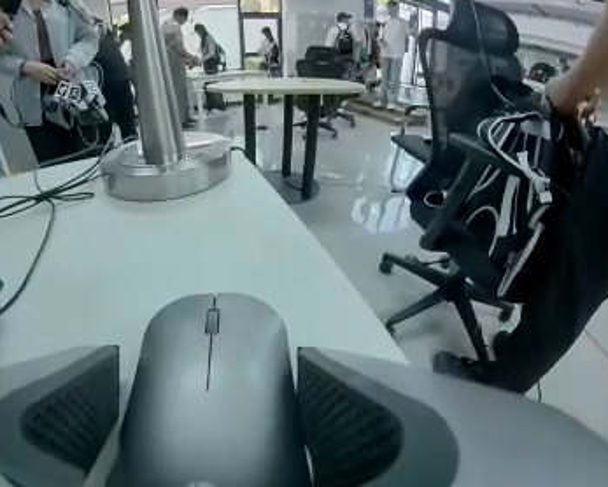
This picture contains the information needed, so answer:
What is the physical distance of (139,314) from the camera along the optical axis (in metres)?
0.129

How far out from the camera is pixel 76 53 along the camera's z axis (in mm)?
650

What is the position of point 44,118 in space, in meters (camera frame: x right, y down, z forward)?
(-1.039, -0.528, 0.669)

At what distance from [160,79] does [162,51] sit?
0.027 metres

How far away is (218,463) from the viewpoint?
64mm

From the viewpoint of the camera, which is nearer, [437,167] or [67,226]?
[67,226]

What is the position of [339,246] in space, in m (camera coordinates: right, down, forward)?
(0.189, 0.015, 1.497)

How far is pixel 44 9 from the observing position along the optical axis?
47.2 cm

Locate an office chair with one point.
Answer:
(472, 163)

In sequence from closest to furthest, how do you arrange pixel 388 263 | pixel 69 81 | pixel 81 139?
1. pixel 69 81
2. pixel 81 139
3. pixel 388 263

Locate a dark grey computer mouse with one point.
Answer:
[211, 459]

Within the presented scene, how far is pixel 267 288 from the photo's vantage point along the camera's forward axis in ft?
0.541

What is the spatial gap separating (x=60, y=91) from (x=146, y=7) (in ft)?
3.199

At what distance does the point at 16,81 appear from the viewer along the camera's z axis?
1.726ft

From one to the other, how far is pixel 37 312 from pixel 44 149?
1.259m

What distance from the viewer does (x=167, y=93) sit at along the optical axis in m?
0.202

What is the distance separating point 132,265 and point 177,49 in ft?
11.745

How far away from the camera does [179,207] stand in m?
0.222

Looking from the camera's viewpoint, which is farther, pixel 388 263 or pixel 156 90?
pixel 388 263
